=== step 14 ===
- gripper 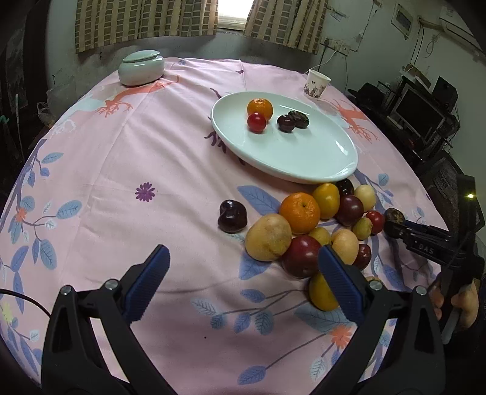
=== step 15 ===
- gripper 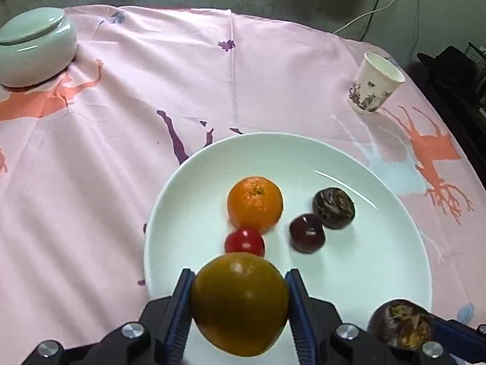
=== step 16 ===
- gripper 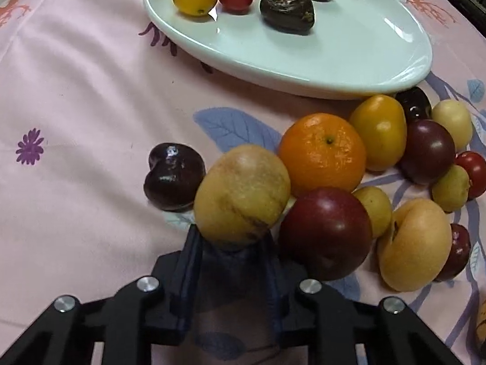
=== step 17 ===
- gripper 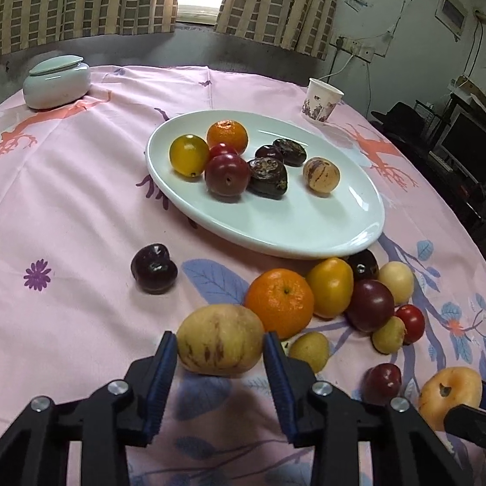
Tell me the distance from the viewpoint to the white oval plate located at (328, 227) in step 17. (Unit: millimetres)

About 244 mm.

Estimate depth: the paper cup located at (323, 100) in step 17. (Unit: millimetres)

About 398 mm.

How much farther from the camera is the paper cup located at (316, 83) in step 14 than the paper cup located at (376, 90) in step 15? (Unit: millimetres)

73 mm.

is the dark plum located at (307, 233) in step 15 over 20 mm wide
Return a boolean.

True

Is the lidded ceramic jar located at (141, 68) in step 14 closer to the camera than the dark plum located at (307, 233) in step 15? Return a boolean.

False

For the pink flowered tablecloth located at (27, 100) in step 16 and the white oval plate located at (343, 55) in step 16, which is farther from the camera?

The white oval plate.

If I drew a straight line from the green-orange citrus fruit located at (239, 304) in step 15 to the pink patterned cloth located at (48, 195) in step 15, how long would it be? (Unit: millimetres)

About 224 mm.

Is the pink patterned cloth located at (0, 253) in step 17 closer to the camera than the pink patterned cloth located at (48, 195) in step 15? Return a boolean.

True

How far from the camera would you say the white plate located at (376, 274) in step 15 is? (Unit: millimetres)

About 251 mm.

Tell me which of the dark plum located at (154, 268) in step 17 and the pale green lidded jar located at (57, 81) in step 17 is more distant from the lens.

The pale green lidded jar.

